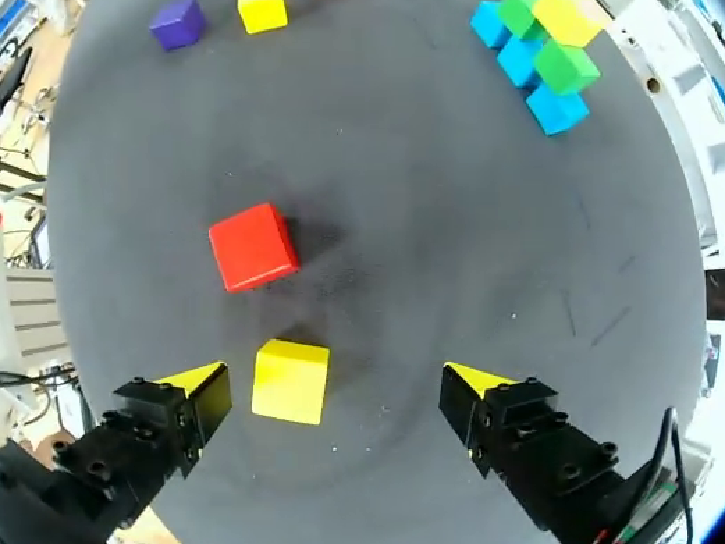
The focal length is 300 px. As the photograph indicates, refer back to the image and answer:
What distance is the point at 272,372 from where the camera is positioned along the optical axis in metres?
0.111

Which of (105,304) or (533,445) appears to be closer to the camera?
(533,445)

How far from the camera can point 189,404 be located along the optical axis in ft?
0.234

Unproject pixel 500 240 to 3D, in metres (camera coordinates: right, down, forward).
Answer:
(0.079, -0.018, 0.154)

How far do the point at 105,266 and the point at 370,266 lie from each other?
0.169 metres

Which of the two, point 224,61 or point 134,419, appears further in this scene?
point 224,61

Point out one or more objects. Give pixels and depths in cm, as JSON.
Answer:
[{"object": "red cube", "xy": [251, 248], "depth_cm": 11.4}, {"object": "yellow cube", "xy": [291, 380], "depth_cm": 11.1}]

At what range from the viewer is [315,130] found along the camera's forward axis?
148 millimetres

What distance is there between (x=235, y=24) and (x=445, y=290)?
0.783 ft

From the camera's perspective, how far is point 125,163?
5.43 inches

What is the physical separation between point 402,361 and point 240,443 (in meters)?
0.106

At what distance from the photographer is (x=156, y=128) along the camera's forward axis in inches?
5.52

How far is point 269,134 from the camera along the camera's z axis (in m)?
0.146

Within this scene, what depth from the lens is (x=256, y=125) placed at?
5.74 inches

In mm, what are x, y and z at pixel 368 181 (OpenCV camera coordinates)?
(3, -47, 149)

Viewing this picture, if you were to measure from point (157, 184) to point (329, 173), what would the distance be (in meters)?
0.105

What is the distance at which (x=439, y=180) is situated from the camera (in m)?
0.152

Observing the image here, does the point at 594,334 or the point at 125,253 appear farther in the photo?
the point at 594,334
